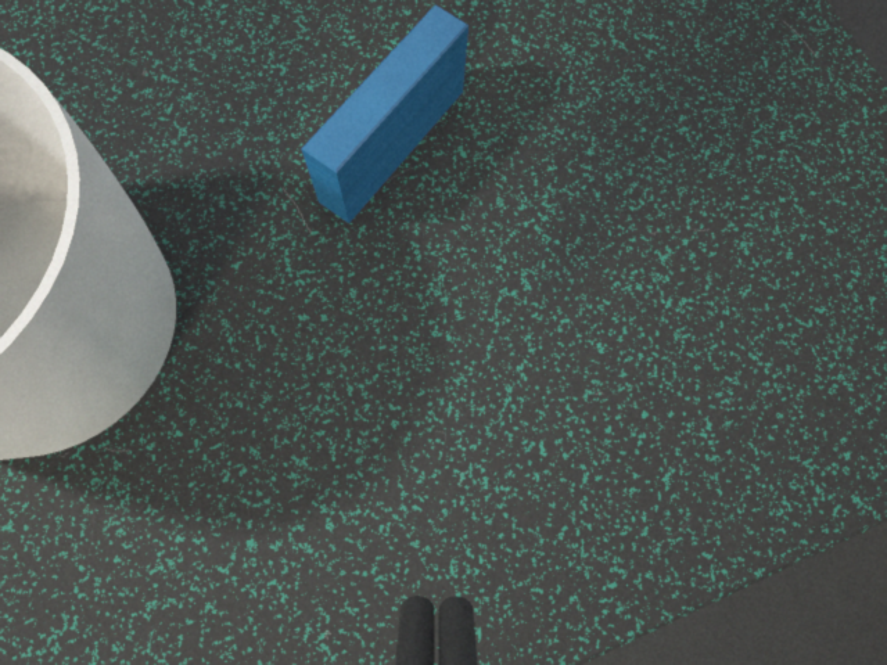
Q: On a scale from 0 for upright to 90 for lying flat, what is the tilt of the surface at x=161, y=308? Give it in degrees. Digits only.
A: 8
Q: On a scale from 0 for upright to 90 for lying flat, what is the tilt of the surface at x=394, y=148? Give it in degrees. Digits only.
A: 0
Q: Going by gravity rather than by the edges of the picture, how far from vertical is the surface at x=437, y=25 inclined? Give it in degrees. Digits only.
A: 90
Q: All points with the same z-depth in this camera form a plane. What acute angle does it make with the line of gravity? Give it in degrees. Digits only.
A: 73
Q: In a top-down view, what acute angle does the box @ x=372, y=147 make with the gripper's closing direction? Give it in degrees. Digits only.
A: 54
